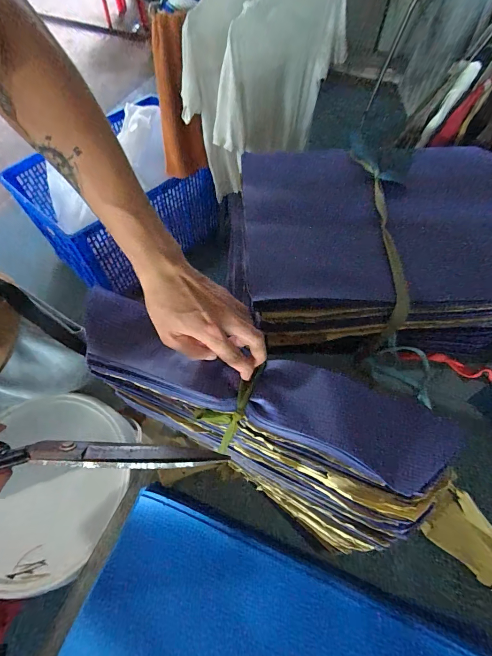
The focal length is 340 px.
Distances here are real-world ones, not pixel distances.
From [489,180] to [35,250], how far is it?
2.306 meters

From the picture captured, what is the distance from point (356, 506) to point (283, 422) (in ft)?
0.445

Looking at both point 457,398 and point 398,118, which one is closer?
point 457,398

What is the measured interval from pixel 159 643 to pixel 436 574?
1.196ft

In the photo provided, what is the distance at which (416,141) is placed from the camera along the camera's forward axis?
0.684 meters

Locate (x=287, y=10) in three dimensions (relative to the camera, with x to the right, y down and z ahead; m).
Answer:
(0.095, -0.735, 0.776)

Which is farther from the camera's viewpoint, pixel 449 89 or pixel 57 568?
pixel 449 89

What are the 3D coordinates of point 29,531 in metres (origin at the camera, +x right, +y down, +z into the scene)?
(-0.341, 0.321, 0.529)

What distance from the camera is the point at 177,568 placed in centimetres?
43.9

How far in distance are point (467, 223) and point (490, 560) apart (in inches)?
19.64

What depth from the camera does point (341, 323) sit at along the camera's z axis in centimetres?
49.9

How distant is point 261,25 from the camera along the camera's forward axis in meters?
0.807

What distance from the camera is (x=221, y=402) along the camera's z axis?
376 millimetres

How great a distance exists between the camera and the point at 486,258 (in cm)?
52.4

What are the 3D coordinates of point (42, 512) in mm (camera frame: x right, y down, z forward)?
(-327, 296, 540)

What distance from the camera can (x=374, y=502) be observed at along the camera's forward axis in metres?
0.359

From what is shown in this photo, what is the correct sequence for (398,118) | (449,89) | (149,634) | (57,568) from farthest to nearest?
1. (398,118)
2. (449,89)
3. (57,568)
4. (149,634)

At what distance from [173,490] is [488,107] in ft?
2.863

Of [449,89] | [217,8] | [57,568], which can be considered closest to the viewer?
[57,568]

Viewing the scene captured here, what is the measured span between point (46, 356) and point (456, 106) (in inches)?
34.27

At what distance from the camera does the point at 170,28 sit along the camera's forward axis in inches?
34.87

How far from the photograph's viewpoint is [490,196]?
1.900 ft

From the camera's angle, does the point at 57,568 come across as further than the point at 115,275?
No
